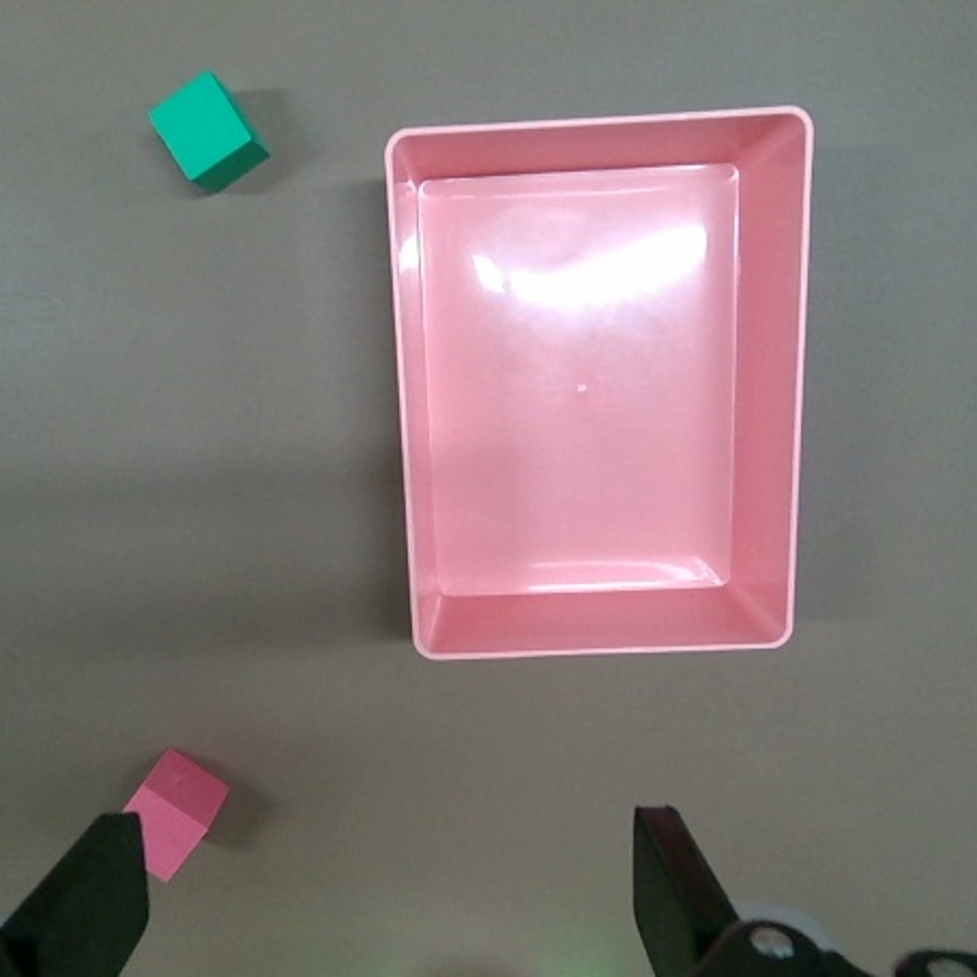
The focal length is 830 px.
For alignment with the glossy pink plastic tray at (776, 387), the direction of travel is right.
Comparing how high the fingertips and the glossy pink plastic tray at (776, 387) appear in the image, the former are lower.
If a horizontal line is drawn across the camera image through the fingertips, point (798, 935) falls below it.
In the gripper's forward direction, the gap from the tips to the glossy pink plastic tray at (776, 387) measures 0.37 m.
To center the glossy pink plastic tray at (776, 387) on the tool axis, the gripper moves 0.22 m right and 0.10 m up.
